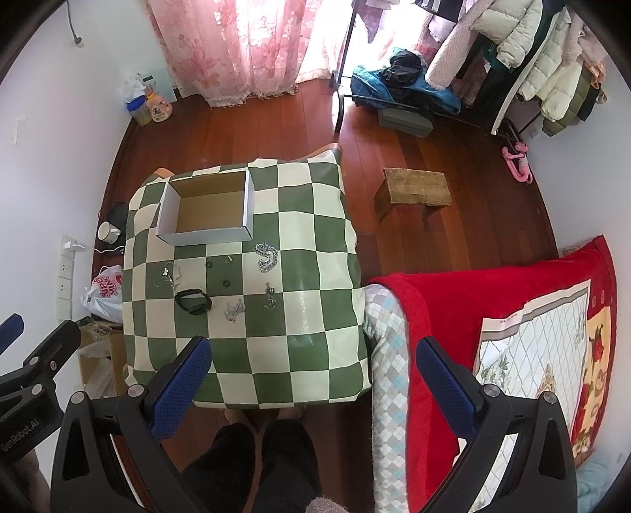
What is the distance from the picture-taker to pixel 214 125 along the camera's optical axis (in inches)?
42.46

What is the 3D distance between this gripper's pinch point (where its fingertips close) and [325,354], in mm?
338

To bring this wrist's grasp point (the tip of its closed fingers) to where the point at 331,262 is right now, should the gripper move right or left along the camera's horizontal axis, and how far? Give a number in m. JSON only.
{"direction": "right", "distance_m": 0.035}

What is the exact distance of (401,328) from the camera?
0.469 m

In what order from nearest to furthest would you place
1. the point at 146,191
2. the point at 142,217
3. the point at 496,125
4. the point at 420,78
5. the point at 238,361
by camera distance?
the point at 238,361, the point at 142,217, the point at 146,191, the point at 496,125, the point at 420,78

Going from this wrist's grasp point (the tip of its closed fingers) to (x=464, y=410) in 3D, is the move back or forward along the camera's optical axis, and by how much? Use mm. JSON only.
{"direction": "back", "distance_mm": 67}

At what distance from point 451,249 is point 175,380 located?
3.889 feet

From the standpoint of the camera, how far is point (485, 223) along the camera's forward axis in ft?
3.505

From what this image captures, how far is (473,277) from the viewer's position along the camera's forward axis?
1.629ft

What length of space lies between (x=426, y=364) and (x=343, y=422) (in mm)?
917

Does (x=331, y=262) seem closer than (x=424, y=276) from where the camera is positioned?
Yes

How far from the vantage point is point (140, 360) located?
16.07 inches

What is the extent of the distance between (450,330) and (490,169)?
4.425 feet

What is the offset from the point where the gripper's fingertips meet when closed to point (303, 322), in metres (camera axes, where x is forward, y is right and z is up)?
(0.311, -0.020, -0.064)

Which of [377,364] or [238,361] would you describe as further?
[377,364]

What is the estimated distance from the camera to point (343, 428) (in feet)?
2.661

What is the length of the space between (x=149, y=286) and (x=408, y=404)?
608 millimetres

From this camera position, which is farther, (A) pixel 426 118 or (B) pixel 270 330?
(A) pixel 426 118

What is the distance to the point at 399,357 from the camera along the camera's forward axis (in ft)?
1.514

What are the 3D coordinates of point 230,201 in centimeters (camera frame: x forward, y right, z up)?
(47.5, -17.4, 13.8)

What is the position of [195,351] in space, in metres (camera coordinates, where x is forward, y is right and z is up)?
(0.096, -0.053, -0.037)

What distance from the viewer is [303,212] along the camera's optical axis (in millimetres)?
488

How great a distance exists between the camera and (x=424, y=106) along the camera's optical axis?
3.246ft

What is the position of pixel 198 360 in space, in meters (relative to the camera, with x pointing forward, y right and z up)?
(0.098, -0.053, -0.042)

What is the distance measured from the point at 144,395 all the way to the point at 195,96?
1710 millimetres

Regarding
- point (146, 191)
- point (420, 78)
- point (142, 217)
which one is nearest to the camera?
point (142, 217)

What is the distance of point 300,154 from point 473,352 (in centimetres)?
104.5
